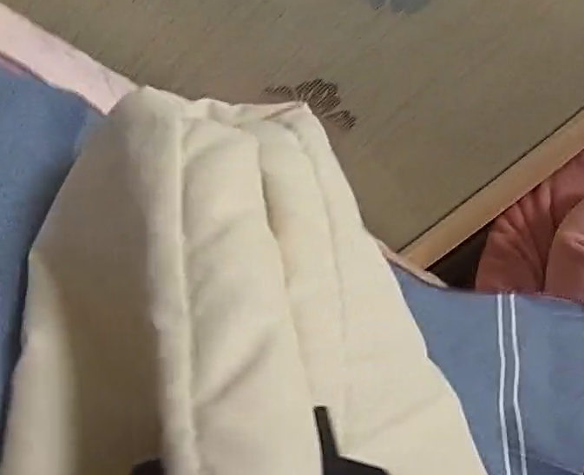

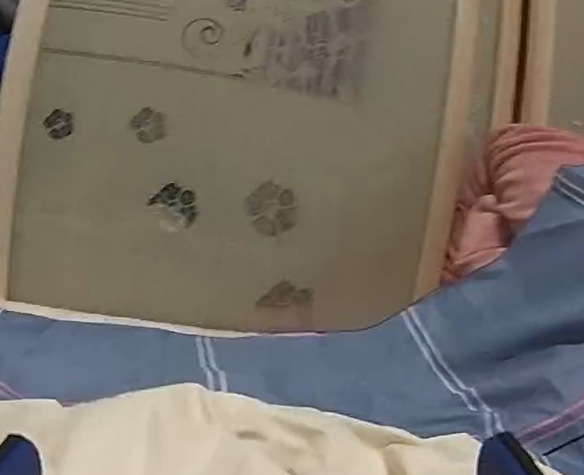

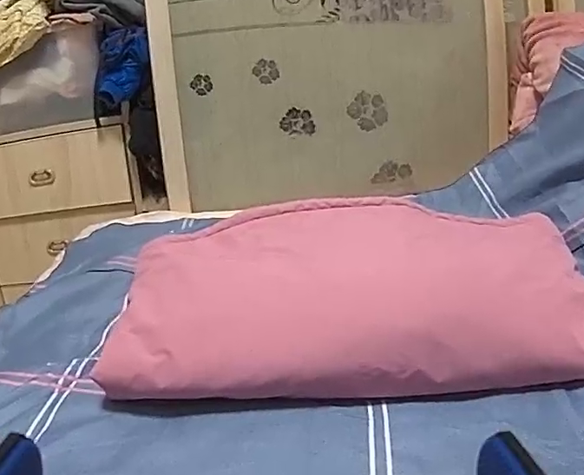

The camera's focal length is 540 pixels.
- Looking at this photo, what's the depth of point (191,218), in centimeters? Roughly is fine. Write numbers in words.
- One hundred seven centimetres.
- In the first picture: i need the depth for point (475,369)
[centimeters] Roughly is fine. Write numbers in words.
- Forty centimetres.
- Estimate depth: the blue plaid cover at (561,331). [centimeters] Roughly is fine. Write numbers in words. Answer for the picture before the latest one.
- Fifty-six centimetres.
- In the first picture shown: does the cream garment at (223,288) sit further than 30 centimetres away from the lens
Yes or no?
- No.
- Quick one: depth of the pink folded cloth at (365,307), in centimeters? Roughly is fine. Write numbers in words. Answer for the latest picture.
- Forty-eight centimetres.
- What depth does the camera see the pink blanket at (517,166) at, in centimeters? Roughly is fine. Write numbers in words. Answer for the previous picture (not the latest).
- Eighty-one centimetres.
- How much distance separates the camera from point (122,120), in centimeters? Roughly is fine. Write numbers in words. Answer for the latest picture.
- One hundred twenty-two centimetres.
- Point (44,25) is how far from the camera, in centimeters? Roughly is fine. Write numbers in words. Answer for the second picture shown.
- Seventy-five centimetres.
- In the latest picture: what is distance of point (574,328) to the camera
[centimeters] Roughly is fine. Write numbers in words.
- Forty-eight centimetres.
